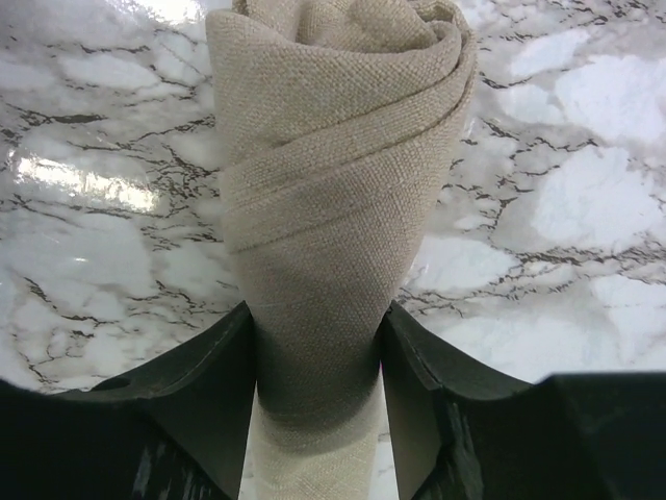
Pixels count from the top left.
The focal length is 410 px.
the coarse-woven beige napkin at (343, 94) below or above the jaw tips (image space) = above
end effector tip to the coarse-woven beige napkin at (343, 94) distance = 3.2 inches
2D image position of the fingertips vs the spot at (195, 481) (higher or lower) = higher
